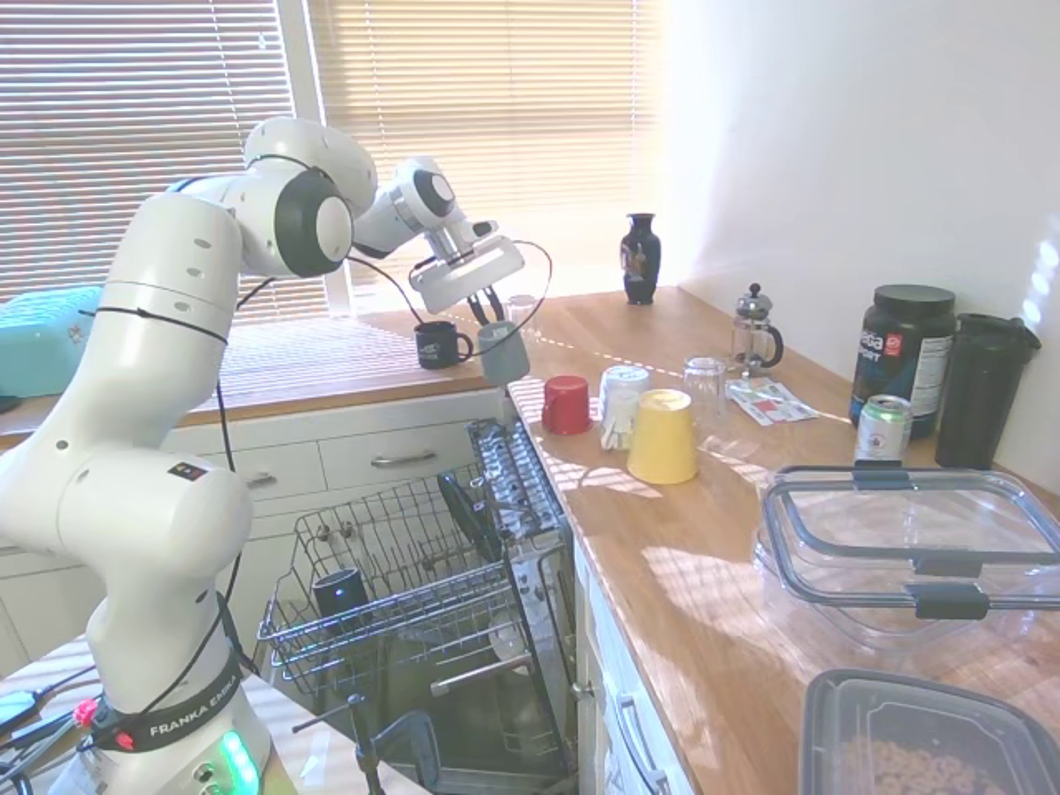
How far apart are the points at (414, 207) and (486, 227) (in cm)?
15.0
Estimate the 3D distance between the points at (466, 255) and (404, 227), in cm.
13.3
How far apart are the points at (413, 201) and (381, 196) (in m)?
0.060
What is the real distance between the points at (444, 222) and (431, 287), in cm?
11.8
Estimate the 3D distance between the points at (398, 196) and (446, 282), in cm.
18.7
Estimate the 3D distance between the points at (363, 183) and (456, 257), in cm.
33.0
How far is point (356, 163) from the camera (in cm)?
81.2
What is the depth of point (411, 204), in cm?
102.6
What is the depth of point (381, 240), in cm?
106.3
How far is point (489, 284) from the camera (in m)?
1.173
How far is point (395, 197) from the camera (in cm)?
103.0
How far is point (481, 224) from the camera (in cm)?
113.2
